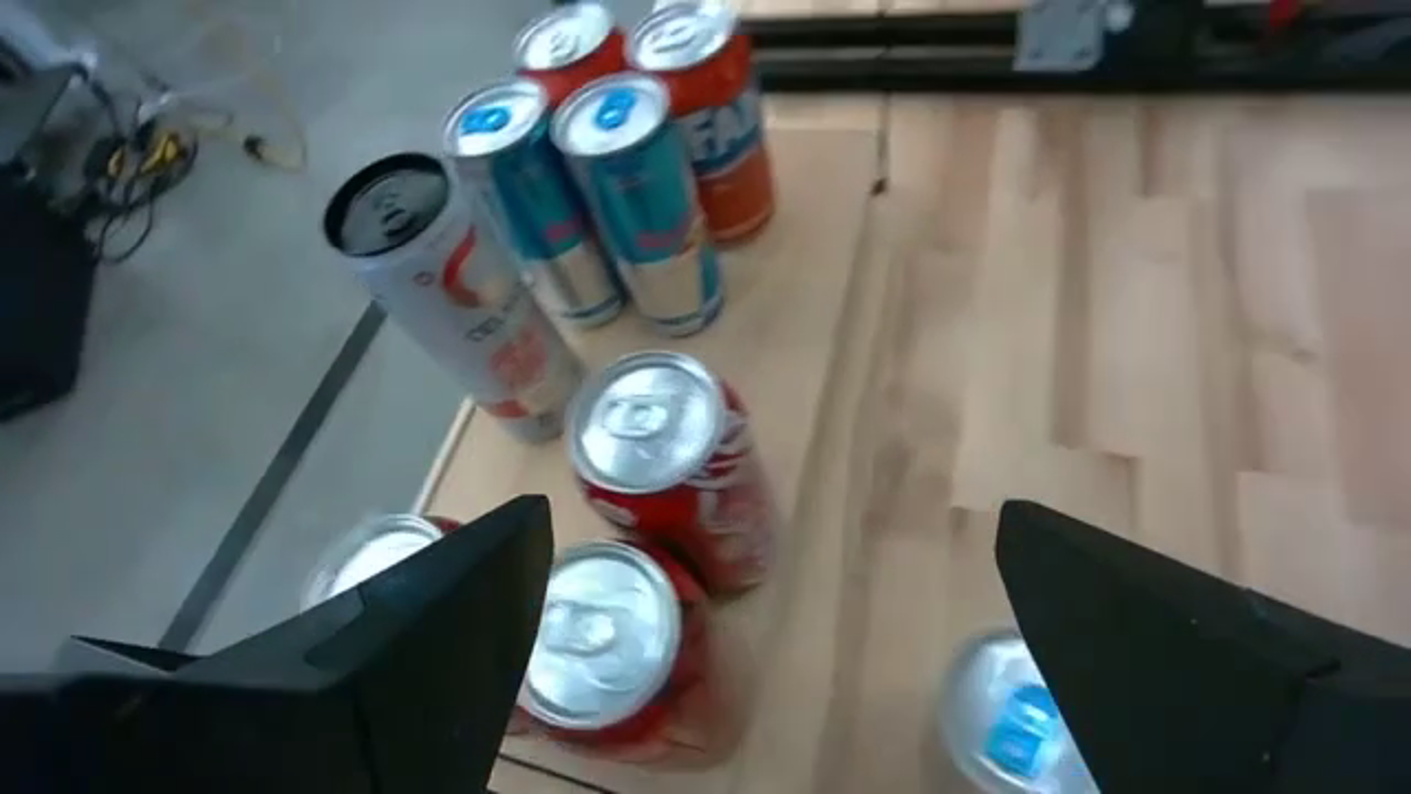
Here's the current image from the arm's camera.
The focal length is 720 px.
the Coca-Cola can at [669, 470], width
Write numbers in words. Six centimetres.
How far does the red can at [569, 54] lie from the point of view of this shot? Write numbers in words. Thirty-six centimetres.
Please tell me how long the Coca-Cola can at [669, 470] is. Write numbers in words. Nine centimetres.
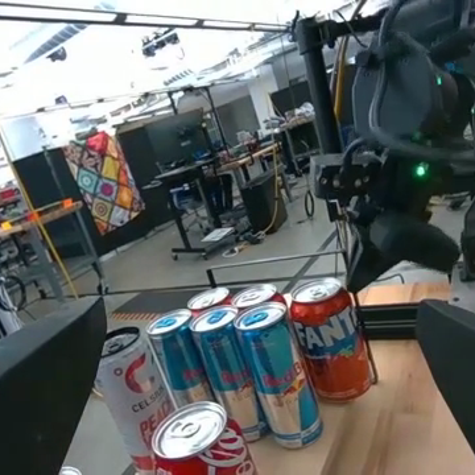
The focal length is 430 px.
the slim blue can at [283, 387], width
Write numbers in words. Five centimetres.
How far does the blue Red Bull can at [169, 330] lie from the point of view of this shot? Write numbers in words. Forty-four centimetres.
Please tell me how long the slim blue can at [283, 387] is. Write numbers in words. Fourteen centimetres.
